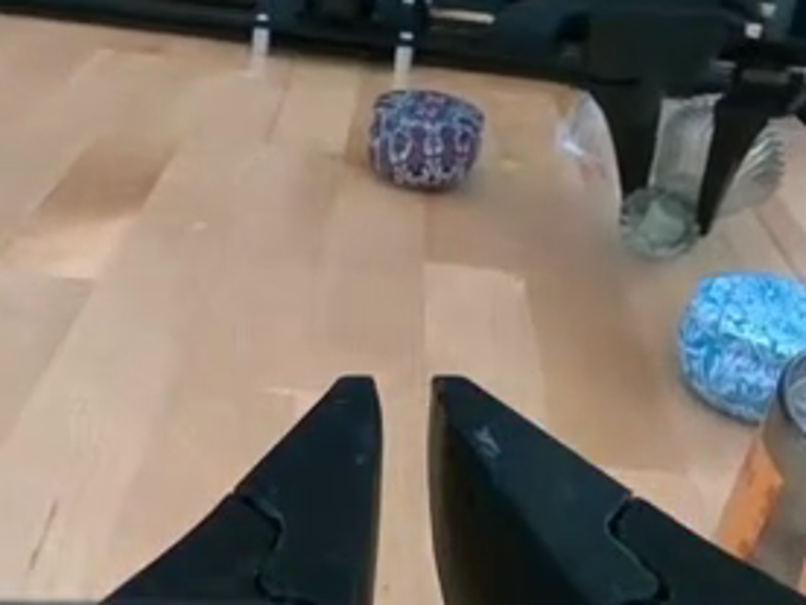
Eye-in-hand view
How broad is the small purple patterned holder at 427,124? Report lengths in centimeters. Just about 5.7 cm.
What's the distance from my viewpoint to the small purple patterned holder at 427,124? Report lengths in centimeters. The camera is 51.0 cm from the small purple patterned holder at 427,124.
